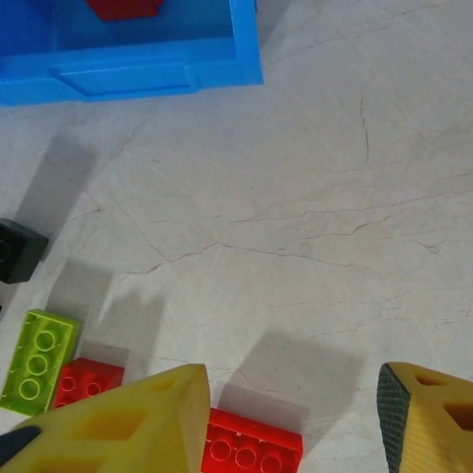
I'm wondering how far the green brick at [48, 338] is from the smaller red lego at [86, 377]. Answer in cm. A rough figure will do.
My estimate is 4 cm.
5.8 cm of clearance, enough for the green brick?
yes
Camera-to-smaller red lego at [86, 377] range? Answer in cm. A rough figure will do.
Its depth is about 24 cm.
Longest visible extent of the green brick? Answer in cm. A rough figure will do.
It's about 7 cm long.
